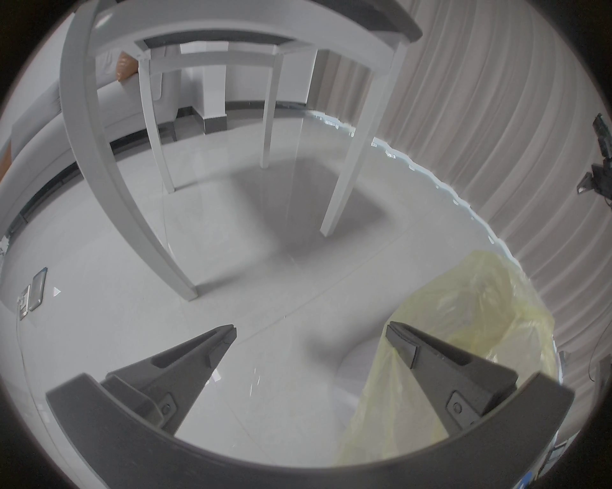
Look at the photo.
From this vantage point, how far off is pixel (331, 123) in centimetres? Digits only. 140.1
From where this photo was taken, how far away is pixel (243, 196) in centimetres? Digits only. 45.6
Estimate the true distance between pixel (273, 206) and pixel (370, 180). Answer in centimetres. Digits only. 48.5
